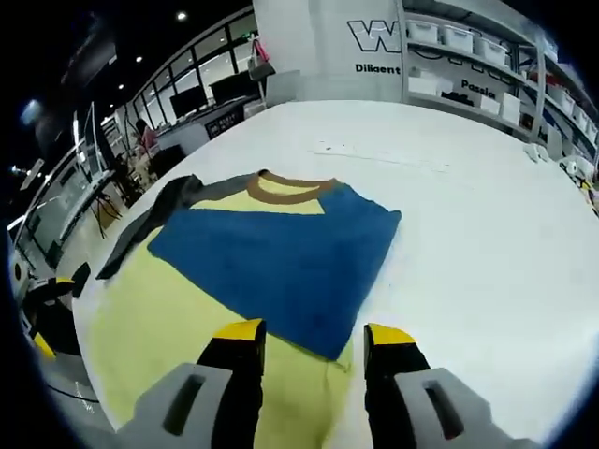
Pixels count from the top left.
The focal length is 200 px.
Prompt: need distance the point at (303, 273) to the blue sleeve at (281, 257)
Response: 0.029 m

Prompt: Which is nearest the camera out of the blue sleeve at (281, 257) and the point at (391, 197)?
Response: The blue sleeve at (281, 257)

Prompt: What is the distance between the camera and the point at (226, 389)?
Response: 0.045 m

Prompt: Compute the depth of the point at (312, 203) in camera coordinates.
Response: 0.237 m

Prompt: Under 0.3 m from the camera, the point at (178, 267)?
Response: Yep

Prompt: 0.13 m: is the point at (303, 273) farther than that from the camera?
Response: Yep

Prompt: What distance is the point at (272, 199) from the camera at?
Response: 0.254 m

